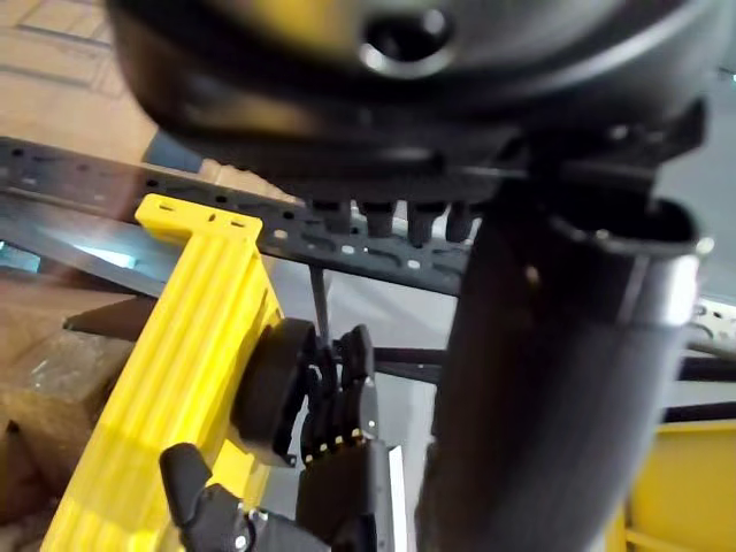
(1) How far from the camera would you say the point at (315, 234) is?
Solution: Approx. 11.5 in
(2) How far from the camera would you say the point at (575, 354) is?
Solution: Approx. 2.0 in
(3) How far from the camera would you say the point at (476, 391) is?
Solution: Approx. 2.5 in
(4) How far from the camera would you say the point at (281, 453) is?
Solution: Approx. 12.6 in
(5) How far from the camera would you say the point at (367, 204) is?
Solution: Approx. 3.3 in
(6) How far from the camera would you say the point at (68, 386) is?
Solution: Approx. 13.5 in
